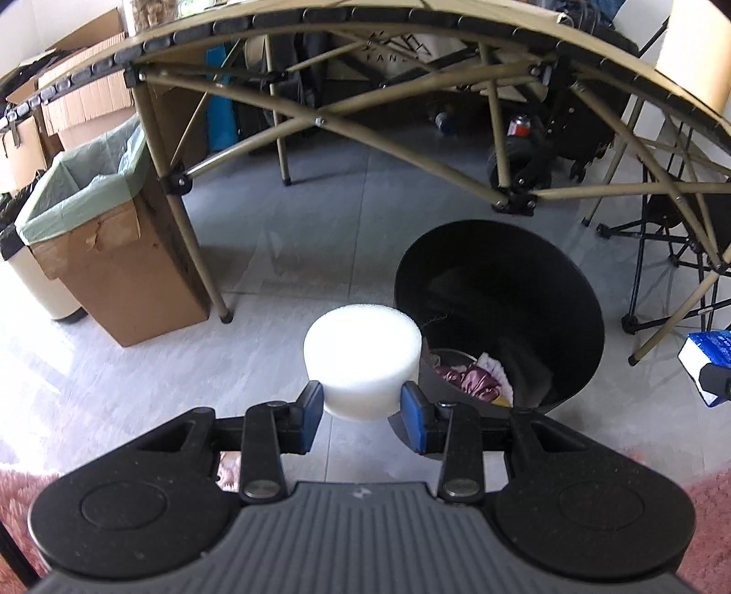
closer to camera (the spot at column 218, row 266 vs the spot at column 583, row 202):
The spot at column 218, row 266
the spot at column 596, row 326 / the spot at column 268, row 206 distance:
729 millimeters
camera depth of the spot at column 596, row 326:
284 millimeters
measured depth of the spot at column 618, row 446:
447 millimeters
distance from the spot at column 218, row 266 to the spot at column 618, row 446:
867 millimeters
